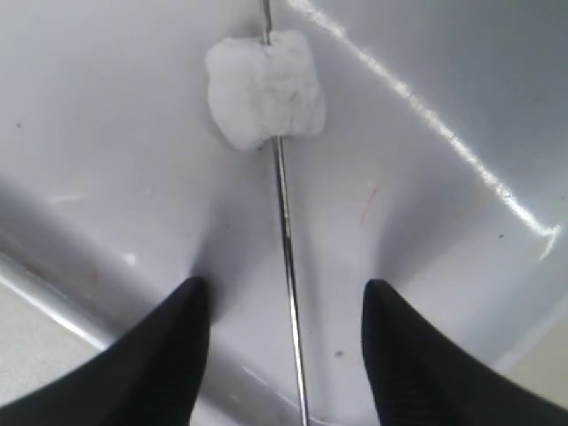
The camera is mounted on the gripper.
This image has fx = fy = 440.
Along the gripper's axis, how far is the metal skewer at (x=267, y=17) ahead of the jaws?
That'd be 16 mm.
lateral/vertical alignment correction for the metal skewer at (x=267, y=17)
Move 5 mm to the left and 74 mm up.
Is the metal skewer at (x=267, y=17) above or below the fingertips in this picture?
The metal skewer at (x=267, y=17) appears above the fingertips in the picture.
